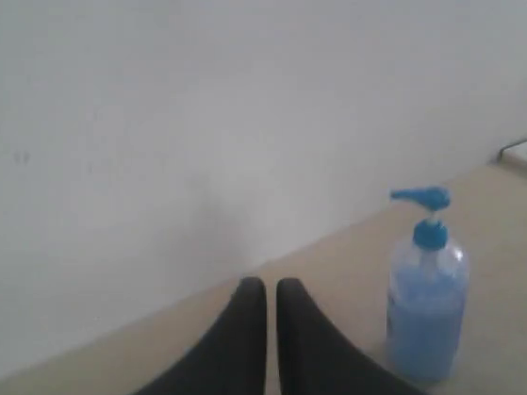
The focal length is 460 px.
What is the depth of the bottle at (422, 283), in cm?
46.6
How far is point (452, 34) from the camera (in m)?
0.832
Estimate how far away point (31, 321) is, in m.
0.631
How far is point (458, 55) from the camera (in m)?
0.866
